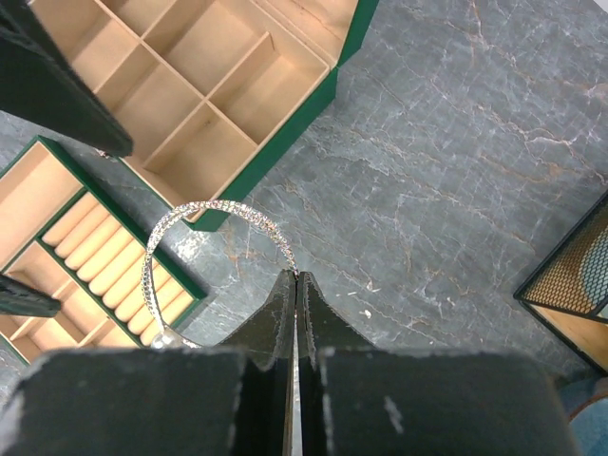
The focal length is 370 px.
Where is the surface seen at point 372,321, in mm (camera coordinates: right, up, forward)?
(65, -85, 341)

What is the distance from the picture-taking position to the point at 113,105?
35.0cm

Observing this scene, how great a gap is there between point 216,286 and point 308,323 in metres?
0.27

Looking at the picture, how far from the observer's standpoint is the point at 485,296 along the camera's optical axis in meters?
0.34

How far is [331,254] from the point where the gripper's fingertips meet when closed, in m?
0.20

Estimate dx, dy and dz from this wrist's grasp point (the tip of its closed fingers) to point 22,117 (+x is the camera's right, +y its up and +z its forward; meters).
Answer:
(-0.127, 0.072, 0.020)

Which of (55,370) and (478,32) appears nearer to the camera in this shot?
(55,370)

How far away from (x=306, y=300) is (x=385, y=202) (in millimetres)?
250

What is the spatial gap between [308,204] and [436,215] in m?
0.12

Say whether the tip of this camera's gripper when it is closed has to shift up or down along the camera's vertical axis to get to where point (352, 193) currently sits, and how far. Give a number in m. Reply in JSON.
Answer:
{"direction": "up", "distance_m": 0.054}

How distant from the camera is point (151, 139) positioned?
35.1cm

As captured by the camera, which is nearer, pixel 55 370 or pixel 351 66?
pixel 55 370

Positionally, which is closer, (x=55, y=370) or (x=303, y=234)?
(x=55, y=370)

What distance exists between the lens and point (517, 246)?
33.6 centimetres

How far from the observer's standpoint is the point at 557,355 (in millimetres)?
331

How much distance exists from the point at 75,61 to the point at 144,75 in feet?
0.23

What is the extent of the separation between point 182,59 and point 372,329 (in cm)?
31.0

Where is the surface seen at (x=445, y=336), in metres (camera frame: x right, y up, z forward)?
(0.130, -0.098, 0.337)

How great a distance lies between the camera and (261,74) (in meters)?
0.35

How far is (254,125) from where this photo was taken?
1.134 ft

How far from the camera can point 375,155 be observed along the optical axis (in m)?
0.34

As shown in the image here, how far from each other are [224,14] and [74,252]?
0.859ft

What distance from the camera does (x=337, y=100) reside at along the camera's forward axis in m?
0.35

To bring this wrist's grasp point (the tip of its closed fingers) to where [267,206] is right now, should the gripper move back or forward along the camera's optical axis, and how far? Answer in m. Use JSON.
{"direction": "forward", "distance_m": 0.200}

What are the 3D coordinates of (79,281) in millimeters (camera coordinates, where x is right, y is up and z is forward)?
(-201, -48, 332)
